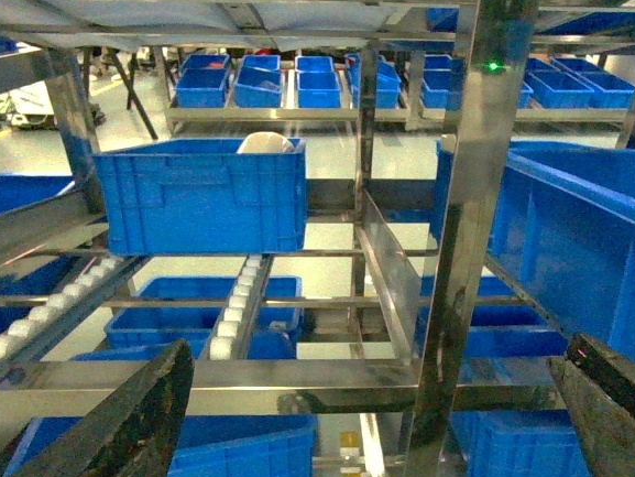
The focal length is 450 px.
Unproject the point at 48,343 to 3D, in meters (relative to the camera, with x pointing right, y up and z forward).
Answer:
(-0.319, -0.125, 0.544)

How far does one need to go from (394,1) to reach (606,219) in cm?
33.1

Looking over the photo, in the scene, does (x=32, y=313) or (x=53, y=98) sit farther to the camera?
(x=53, y=98)

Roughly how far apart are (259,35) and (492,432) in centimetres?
71.7

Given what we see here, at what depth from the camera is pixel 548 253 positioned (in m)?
0.530

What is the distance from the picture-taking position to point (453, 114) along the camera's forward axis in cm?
31.7

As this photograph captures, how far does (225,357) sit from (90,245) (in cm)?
70.7

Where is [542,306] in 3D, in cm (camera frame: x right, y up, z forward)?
(28.7, -8.7, 55.4)

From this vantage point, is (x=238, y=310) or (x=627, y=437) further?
(x=238, y=310)

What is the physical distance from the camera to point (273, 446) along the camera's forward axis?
646 mm

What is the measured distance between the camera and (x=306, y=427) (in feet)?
2.183

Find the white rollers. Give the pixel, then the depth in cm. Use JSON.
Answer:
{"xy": [237, 305], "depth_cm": 59.5}

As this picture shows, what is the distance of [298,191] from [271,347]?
0.375 metres

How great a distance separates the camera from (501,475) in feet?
2.182

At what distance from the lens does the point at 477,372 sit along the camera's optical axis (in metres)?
0.427

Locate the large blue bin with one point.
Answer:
[594, 245]

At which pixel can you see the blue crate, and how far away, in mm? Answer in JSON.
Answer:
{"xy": [203, 194], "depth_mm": 708}

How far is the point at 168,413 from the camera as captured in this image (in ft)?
0.285

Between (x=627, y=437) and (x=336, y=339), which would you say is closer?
(x=627, y=437)

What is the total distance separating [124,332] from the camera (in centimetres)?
117.4

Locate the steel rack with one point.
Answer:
[468, 201]
